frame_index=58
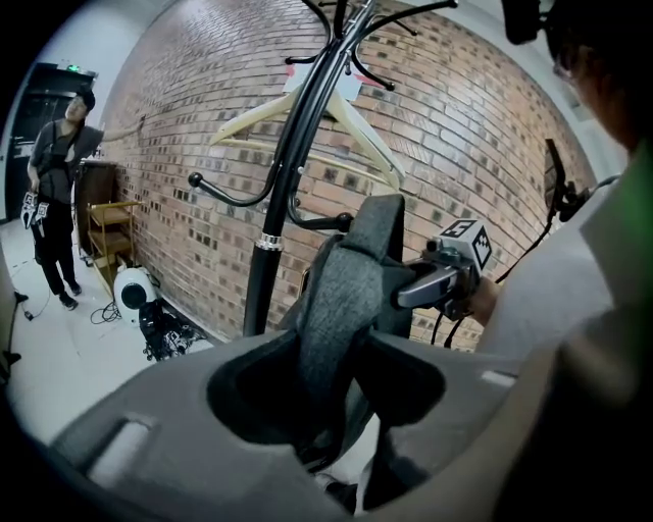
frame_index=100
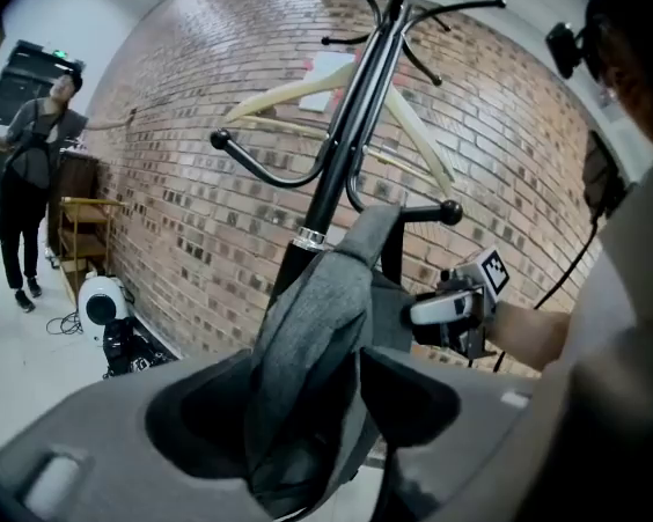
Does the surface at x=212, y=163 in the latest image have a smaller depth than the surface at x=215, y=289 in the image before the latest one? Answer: Yes
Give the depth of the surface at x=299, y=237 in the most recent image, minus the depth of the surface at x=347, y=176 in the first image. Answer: -28.5 centimeters
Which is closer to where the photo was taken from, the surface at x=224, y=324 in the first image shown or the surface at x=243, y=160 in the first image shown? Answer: The surface at x=243, y=160 in the first image shown
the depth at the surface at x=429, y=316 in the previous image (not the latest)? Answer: 59.0 centimeters
